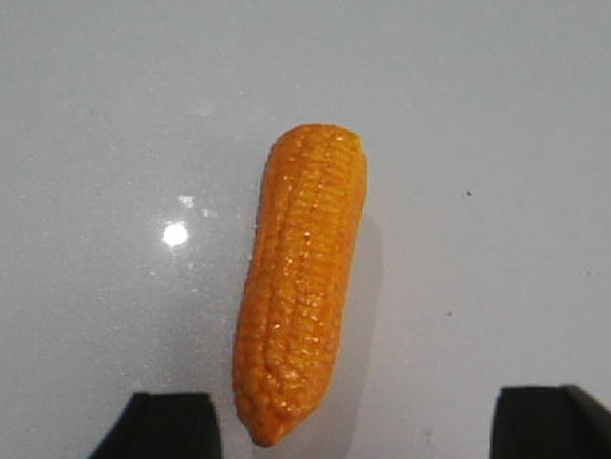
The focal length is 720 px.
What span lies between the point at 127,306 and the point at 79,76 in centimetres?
13.5

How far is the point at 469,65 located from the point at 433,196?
0.089 meters

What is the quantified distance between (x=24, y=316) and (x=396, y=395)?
6.12 inches

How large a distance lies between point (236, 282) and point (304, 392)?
7.3 centimetres

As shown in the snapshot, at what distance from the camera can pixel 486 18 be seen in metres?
0.401

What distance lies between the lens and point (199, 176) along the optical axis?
0.341 metres

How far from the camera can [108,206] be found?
33.1 cm

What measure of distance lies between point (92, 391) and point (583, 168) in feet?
0.802

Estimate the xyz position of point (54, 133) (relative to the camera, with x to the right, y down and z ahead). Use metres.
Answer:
(-0.119, -0.046, 0.353)

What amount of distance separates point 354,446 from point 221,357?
0.064m

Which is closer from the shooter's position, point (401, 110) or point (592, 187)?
point (592, 187)

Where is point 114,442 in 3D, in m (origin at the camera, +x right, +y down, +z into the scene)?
(-0.025, 0.028, 0.095)

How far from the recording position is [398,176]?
0.342 metres

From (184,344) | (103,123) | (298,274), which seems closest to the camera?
(298,274)

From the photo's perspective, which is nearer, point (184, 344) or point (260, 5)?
point (184, 344)

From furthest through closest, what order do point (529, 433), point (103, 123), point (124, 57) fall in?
point (124, 57)
point (103, 123)
point (529, 433)

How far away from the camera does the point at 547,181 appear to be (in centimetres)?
34.1

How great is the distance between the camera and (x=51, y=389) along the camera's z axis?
28.5 centimetres

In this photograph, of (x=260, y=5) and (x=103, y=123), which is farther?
(x=260, y=5)

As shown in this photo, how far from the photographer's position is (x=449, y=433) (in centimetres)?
27.6

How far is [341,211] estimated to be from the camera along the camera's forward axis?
282mm

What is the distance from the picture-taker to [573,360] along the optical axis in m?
0.292

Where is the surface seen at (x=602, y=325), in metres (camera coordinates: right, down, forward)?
(0.126, 0.041, 0.301)
